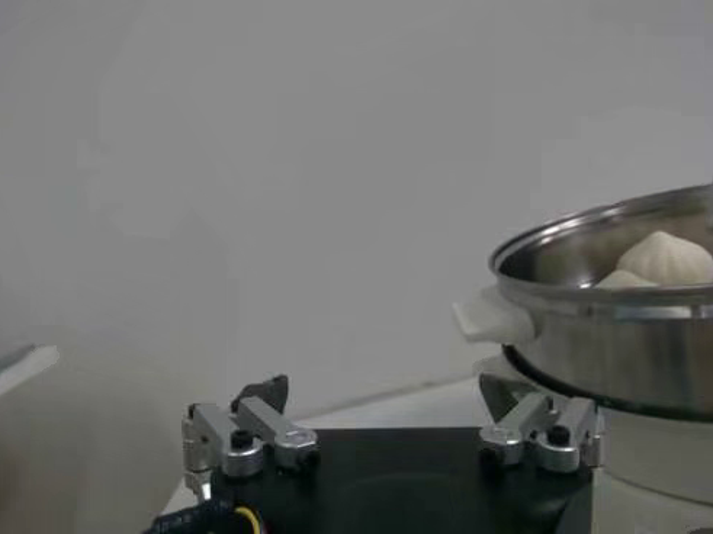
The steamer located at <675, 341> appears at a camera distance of 9 inches.
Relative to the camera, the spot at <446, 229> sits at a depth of 26 inches.
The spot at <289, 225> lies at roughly 26 inches from the camera.
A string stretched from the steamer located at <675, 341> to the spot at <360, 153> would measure 18 inches.
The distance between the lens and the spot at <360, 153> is 25 inches.
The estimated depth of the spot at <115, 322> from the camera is 27 inches.
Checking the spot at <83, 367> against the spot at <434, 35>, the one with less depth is the spot at <434, 35>.
